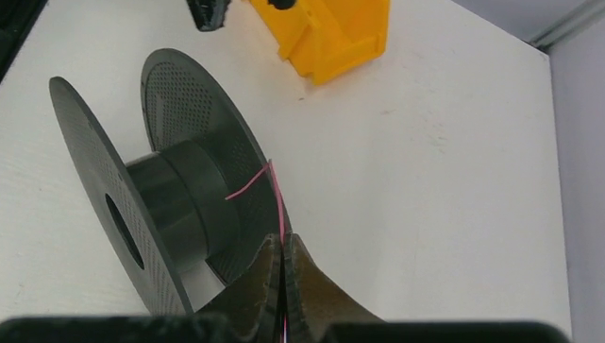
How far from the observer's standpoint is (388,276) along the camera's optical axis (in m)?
0.446

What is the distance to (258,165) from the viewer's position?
0.228 metres

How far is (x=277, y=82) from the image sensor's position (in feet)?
1.549

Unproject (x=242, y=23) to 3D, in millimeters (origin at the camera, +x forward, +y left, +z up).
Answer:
(481, 71, 171)

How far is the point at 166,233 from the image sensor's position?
227 millimetres

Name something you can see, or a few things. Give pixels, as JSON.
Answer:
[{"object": "cable", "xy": [277, 197]}, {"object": "yellow bin", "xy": [329, 23]}]

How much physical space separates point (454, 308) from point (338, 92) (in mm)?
289

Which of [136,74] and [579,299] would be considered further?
[579,299]

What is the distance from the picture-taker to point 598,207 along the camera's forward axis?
58.5 cm

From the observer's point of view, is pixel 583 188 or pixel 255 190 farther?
pixel 583 188

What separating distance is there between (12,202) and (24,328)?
0.361m

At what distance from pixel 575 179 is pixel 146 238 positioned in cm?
65.6

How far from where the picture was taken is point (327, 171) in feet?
1.507

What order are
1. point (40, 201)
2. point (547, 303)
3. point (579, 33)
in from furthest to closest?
point (579, 33) → point (547, 303) → point (40, 201)

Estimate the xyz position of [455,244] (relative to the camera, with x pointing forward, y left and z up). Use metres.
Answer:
(0.501, -0.187, -0.090)

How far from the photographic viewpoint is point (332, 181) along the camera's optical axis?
0.457 meters

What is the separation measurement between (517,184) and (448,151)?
0.126 m

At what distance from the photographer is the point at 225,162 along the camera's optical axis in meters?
0.247
